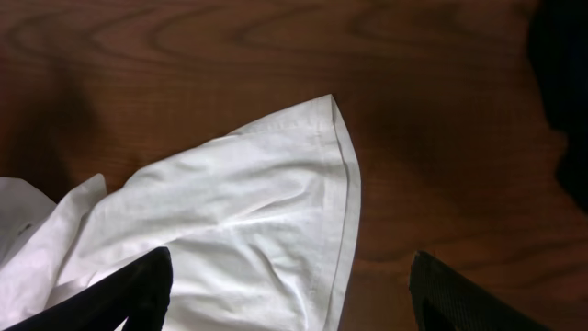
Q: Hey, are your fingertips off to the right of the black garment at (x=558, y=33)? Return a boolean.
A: False
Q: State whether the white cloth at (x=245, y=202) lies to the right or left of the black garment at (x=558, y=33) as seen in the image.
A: left
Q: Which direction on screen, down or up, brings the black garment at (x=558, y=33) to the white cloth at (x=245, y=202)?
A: down
